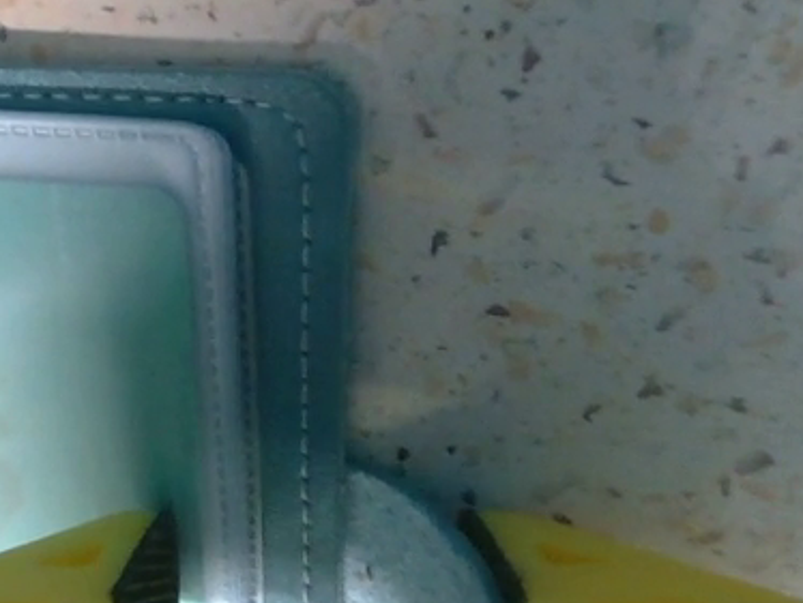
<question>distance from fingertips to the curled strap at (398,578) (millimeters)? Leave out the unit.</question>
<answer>10</answer>
